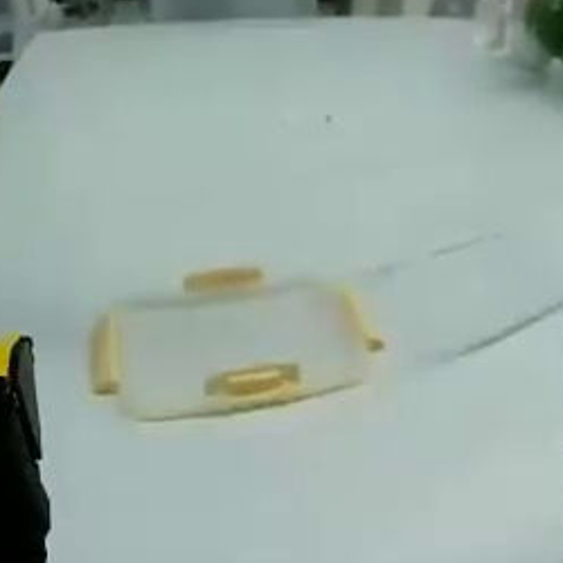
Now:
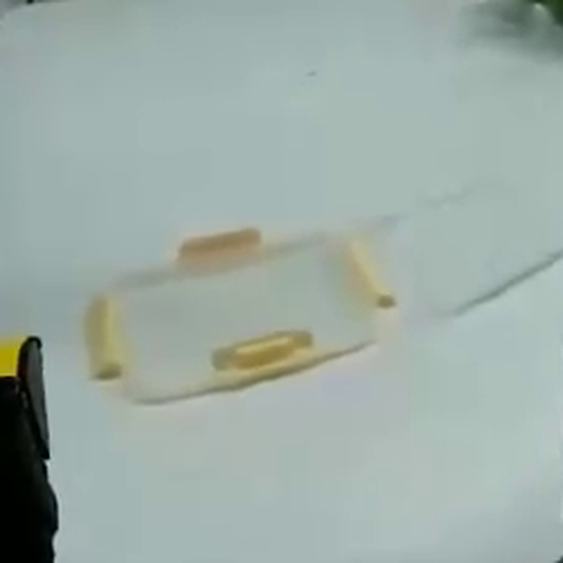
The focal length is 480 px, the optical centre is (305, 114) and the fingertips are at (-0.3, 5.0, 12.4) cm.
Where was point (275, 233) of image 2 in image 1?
[277, 272]
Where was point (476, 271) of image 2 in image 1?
[472, 319]
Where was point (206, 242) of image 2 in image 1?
[209, 275]
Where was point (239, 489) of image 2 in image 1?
[221, 509]
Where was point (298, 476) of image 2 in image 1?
[278, 501]
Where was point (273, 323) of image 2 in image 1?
[266, 356]
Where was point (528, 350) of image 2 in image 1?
[516, 396]
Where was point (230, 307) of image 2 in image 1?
[227, 337]
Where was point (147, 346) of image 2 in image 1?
[144, 367]
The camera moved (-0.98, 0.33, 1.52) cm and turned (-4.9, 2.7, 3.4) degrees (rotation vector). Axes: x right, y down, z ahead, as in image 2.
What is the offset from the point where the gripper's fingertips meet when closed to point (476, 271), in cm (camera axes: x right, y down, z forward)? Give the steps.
In image 1: (472, 319)
Lens distortion: too large to triangulate
Depth ≈ 34.4 cm
Right of the camera ≈ 13.4 cm
Down from the camera ≈ 12.3 cm
From the fingertips = (right, down, depth) − fingertips = (13.4, 12.3, 34.4) − (-0.3, 5.0, 12.4) = (13.7, 7.3, 22.0) cm
Is that point where the fingertips would close? no
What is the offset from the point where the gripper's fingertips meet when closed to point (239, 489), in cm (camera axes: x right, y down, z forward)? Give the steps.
In image 1: (221, 509)
Lens distortion: too large to triangulate
Depth ≈ 19.5 cm
Right of the camera ≈ -3.5 cm
Down from the camera ≈ 19.9 cm
From the fingertips = (right, down, depth) − fingertips = (-3.5, 19.9, 19.5) − (-0.3, 5.0, 12.4) = (-3.2, 14.9, 7.1) cm
Is that point where the fingertips would close? no
